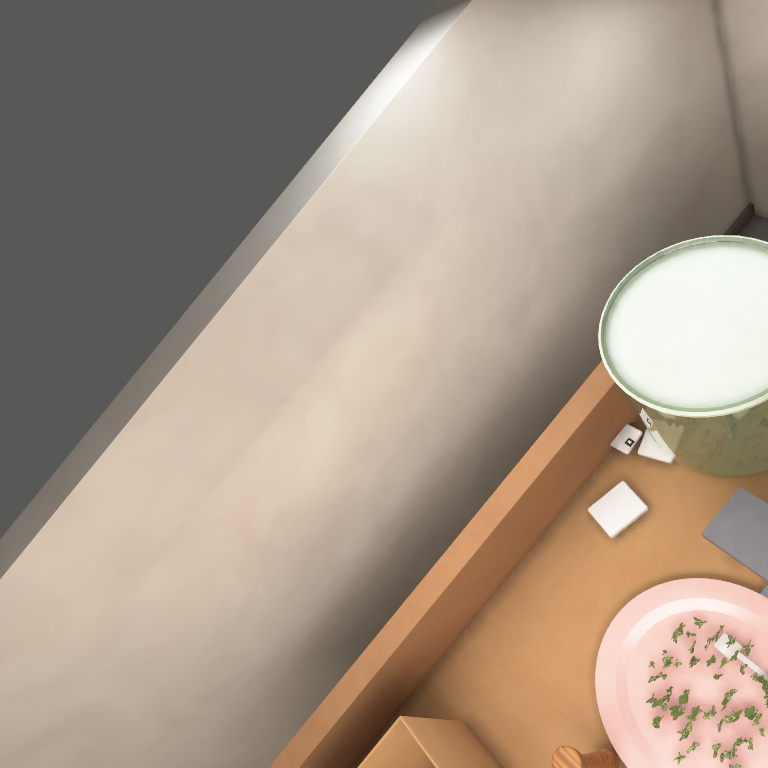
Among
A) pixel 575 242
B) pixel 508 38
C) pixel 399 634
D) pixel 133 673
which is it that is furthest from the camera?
pixel 575 242

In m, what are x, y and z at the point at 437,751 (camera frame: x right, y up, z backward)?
(0.141, -0.968, -1.751)

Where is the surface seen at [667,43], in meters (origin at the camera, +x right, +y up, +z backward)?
(0.932, 1.119, -2.186)

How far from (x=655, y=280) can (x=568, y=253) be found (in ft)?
2.026

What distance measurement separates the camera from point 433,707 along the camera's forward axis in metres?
2.170

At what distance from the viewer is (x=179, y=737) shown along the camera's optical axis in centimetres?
246.0

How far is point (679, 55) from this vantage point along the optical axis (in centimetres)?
225.0

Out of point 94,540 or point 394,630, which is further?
point 394,630

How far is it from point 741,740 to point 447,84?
185.2 cm

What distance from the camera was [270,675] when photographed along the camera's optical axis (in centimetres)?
261.3

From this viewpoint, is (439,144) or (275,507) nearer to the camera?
(439,144)

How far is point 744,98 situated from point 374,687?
2.485 metres

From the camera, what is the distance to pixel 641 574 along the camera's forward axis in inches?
79.17

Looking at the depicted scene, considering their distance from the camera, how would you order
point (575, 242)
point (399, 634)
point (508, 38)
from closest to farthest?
1. point (508, 38)
2. point (399, 634)
3. point (575, 242)

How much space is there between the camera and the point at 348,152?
1.682m

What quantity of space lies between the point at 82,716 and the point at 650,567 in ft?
6.006

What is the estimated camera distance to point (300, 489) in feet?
7.183

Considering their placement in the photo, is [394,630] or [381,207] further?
[394,630]

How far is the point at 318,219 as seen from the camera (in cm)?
172.5

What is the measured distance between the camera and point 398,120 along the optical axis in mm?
1722

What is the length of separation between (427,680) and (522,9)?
80.81 inches

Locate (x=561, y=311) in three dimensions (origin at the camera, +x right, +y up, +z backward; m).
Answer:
(0.687, 0.281, -2.575)

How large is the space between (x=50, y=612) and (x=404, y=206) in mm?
1494
